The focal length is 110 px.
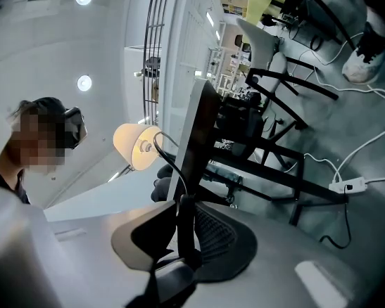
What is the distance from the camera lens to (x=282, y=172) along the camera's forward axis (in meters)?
0.286

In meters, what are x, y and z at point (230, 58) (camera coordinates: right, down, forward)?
(1.017, -2.468, 2.120)

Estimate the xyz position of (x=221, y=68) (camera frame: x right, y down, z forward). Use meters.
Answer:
(0.782, -2.191, 2.243)

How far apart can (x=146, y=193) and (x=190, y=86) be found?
3772 millimetres

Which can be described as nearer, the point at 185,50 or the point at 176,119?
the point at 185,50

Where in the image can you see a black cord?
[165, 158]

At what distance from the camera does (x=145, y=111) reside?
3804 millimetres

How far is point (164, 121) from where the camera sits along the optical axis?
3.613m

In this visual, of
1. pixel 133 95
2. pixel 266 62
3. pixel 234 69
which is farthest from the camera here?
pixel 133 95

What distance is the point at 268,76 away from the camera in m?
0.456

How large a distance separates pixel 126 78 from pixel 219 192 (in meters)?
5.051

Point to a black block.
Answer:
(172, 280)

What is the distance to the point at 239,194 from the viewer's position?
1479mm

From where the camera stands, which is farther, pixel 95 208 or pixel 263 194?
pixel 95 208

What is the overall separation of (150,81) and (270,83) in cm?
378.1

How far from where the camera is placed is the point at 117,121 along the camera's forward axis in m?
4.053

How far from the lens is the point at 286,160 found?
70.1cm

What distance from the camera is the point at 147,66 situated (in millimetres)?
2721

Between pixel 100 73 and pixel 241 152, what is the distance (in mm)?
4650
